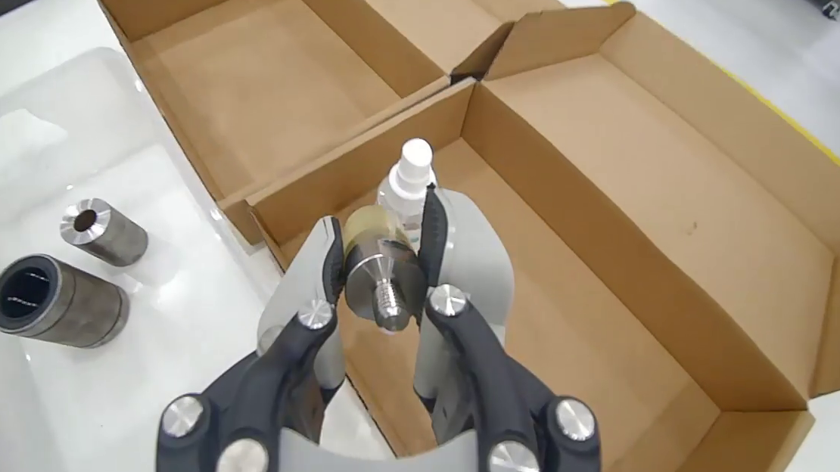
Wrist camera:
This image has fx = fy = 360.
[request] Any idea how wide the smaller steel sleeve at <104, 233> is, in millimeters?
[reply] About 38 mm across.
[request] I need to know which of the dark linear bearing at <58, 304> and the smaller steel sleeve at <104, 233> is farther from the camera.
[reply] The farther one is the smaller steel sleeve.
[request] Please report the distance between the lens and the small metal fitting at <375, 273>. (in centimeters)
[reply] 10.9 cm.
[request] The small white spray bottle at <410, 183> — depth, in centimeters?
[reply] That's 18.8 cm.
